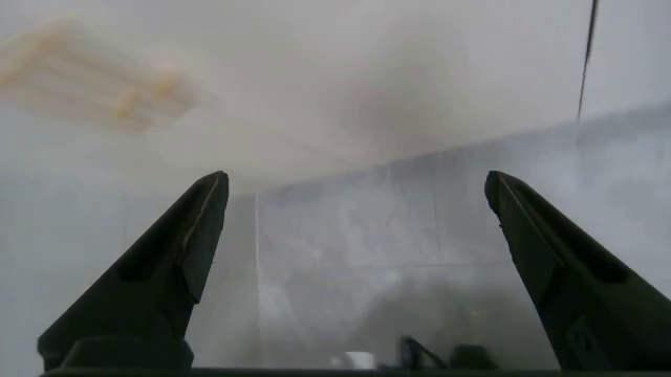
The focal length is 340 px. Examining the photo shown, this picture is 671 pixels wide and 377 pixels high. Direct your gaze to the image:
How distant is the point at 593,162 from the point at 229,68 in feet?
2.108

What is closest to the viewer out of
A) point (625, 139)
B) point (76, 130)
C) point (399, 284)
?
point (76, 130)

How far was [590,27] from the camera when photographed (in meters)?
0.260

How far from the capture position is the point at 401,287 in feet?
2.610

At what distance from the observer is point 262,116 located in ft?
1.227

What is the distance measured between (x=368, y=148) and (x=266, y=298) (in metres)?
0.707

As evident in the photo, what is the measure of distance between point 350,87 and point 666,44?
27.2cm

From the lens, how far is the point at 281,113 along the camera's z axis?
14.51 inches

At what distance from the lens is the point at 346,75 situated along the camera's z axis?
1.001 ft

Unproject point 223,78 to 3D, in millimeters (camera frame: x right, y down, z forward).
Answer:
(-95, -95, 294)

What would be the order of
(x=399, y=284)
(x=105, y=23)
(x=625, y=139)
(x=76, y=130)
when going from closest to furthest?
(x=105, y=23) < (x=76, y=130) < (x=625, y=139) < (x=399, y=284)

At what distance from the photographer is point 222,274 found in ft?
3.009

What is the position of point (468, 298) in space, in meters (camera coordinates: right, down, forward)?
(0.280, 0.232, 0.708)

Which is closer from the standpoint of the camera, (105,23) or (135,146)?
(105,23)

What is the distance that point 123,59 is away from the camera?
0.260 metres

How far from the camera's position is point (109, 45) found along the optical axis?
0.244m

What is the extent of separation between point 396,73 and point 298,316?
2.671ft

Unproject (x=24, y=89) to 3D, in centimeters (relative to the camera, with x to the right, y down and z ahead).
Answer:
(-26.4, -8.4, 28.9)

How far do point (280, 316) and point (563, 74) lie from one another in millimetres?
908

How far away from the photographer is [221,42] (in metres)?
0.249

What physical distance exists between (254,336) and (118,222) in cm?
49.4

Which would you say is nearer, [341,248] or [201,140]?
[201,140]

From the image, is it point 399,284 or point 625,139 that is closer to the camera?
point 625,139
